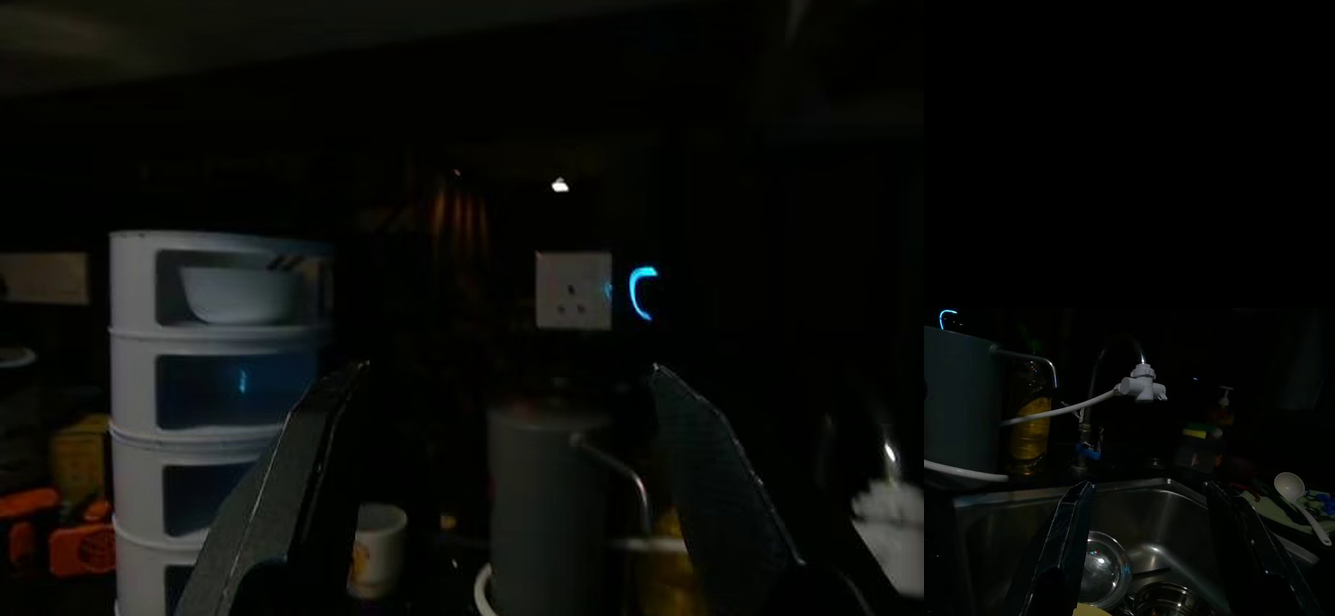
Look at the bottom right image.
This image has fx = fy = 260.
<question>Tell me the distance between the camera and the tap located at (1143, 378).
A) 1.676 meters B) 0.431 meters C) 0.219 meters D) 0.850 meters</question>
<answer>B</answer>
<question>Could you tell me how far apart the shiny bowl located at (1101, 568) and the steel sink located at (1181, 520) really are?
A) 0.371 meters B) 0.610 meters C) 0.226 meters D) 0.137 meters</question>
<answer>C</answer>
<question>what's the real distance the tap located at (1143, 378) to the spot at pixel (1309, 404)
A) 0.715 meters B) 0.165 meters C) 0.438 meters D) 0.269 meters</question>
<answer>A</answer>
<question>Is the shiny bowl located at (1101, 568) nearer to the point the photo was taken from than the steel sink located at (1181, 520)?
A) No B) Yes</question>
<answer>B</answer>
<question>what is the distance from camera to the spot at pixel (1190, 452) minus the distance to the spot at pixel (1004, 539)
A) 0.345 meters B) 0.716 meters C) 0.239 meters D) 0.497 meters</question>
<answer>A</answer>
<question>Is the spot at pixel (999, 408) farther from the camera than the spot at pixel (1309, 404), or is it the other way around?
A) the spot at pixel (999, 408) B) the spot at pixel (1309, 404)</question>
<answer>B</answer>
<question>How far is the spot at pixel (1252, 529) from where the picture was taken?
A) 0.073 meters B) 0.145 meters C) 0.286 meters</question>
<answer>A</answer>
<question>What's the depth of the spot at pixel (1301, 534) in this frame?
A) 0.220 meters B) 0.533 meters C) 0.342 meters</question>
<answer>B</answer>
